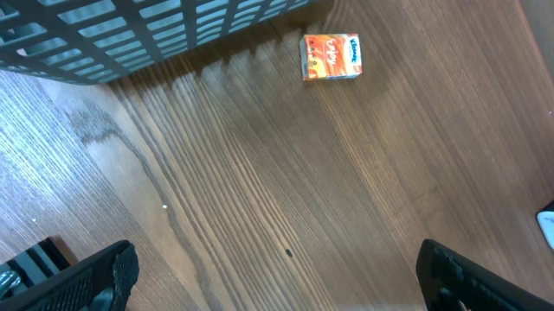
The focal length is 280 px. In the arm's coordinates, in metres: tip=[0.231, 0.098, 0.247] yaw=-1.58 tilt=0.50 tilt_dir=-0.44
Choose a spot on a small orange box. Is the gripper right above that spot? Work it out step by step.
Small orange box: pixel (330, 51)
Going straight down, the gripper lands at: (229, 182)
Offset right in the image ≈ 0.119 m
Offset up in the image ≈ 0.163 m
Image right, in the arm's axes = (cos(yaw), sin(yaw)) = (cos(-1.58), sin(-1.58)) = (-0.009, -1.000)
Image up, in the arm's axes = (-sin(yaw), cos(yaw)) = (1.000, -0.009)
Move = offset right × image right + offset up × image up = 0.119 × (-0.009, -1.000) + 0.163 × (1.000, -0.009) = (0.162, -0.120) m
New position = tip + move = (0.231, 0.098) + (0.162, -0.120) = (0.393, -0.022) m
Distance to move = √(0.162² + (-0.120)²) = 0.202 m
Lined up (within 0.02 m)? 0.202 ≥ 0.02, so no
